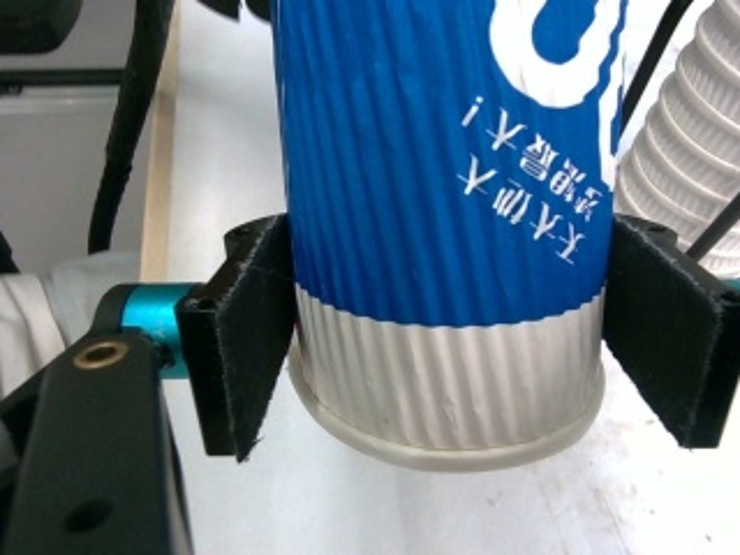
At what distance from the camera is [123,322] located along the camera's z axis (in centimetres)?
8.2

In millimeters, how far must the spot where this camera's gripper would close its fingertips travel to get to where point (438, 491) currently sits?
109

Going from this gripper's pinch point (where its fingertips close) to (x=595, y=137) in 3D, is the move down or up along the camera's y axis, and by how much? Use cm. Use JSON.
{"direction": "up", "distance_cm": 2.8}

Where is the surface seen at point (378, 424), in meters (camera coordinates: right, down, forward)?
(0.002, 0.026, 0.089)

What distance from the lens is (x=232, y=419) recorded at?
78 mm

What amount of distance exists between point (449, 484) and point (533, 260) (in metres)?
0.140

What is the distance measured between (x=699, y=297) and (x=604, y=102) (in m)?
0.032

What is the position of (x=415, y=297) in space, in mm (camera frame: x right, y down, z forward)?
(7, 3, 80)

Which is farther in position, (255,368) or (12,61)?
(12,61)

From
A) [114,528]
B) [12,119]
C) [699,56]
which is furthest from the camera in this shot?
[12,119]

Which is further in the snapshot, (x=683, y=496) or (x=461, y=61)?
(x=683, y=496)

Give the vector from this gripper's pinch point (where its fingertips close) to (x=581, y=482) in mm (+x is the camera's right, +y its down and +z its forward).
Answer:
(67, 74, 80)

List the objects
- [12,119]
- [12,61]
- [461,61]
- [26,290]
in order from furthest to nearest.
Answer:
[12,61]
[12,119]
[26,290]
[461,61]

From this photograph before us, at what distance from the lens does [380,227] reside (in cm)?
7.8

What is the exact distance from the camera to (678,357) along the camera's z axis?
0.076 meters

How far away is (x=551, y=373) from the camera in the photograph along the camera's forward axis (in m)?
0.085

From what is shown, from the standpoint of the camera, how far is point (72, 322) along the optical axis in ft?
1.071

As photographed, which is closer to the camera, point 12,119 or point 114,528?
point 114,528

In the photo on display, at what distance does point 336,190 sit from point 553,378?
4.9 centimetres

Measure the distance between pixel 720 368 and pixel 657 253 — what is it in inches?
0.83

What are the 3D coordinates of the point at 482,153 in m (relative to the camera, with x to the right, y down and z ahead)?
(0.016, -0.018, 0.072)

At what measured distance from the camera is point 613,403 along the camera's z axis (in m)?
0.211

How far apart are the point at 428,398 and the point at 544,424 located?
0.022 meters

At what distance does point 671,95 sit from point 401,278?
182 millimetres

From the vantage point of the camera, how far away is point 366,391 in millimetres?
88

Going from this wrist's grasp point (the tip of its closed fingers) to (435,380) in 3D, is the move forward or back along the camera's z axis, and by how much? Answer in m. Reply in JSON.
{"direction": "back", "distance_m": 0.029}

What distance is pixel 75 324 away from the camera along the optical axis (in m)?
0.326
